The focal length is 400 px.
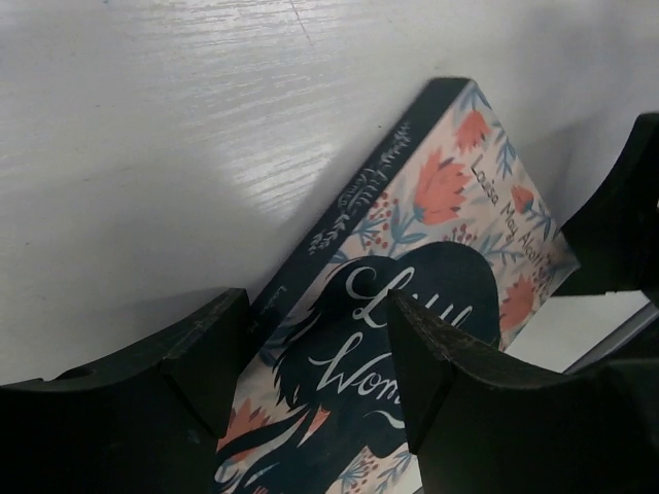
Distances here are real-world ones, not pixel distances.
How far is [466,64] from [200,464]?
0.572ft

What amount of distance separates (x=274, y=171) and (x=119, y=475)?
99 mm

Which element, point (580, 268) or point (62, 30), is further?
point (580, 268)

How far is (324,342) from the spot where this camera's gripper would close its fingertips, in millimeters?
18

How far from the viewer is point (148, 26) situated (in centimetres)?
10.5

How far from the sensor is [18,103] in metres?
0.096

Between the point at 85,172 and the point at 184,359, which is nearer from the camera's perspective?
the point at 184,359

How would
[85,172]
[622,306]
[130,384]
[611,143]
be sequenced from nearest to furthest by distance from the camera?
[130,384], [85,172], [611,143], [622,306]

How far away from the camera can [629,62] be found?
238mm

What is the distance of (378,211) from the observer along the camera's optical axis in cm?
14.2

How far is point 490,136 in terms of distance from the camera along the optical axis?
0.527 ft

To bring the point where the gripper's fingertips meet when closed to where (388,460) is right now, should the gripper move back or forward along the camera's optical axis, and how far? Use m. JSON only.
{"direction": "forward", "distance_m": 0.053}

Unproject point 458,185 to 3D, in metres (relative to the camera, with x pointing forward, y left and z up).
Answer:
(0.160, -0.050, 0.027)

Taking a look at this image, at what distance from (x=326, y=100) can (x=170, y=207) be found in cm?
6.4

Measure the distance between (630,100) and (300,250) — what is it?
246mm

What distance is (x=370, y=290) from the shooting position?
15.4 centimetres

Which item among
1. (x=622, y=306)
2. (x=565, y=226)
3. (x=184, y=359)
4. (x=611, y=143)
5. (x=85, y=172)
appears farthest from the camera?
(x=622, y=306)

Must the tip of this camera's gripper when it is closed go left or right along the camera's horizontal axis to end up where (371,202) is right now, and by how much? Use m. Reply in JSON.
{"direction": "right", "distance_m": 0.019}

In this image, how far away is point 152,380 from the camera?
73mm

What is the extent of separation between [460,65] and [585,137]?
123 millimetres

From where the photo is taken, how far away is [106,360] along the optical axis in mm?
83

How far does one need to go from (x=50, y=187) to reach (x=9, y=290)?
0.101ft

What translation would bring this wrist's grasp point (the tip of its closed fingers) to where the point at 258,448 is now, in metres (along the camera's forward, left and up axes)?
(0.006, 0.023, -0.060)

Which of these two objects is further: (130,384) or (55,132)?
(55,132)

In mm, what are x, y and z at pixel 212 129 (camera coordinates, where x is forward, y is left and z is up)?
(123, 37, 38)

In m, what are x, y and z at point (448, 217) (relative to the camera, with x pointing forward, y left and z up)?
(0.162, -0.047, 0.014)

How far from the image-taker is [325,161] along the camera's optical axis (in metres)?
0.149
